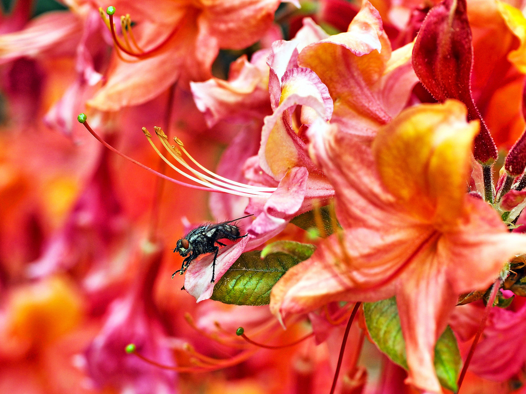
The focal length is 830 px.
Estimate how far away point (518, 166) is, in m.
0.118
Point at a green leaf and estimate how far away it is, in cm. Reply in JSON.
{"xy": [252, 278], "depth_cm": 11.9}
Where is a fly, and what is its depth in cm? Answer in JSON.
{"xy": [206, 242], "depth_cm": 12.1}
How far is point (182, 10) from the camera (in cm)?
15.5
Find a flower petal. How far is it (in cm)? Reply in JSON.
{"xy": [431, 160], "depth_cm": 10.1}
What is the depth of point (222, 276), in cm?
11.8
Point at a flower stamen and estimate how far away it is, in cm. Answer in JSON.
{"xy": [178, 157], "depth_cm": 12.5}
